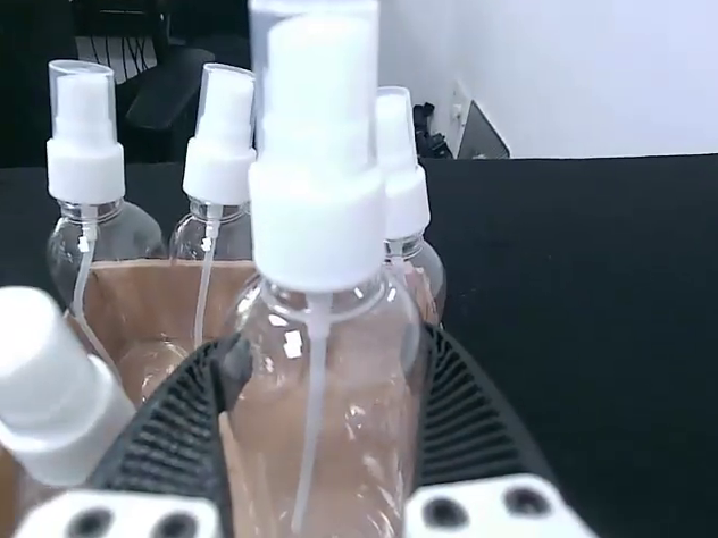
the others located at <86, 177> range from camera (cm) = 17
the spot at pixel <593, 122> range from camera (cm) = 80
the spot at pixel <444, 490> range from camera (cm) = 8
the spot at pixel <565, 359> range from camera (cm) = 28
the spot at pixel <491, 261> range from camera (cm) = 33
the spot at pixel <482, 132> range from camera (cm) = 123
